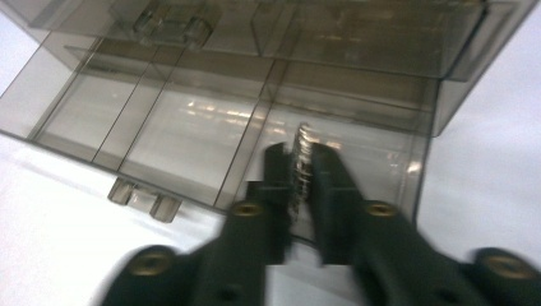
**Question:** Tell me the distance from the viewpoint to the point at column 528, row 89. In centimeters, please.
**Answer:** 13 centimeters.

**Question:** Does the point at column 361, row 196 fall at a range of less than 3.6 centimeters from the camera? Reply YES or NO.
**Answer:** NO.

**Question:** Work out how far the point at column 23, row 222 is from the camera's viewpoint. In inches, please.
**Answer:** 6 inches.

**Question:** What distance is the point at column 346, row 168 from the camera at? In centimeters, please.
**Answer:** 9 centimeters.

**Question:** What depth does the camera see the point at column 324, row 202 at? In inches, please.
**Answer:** 3 inches.

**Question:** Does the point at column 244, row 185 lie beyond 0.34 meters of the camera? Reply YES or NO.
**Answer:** NO.

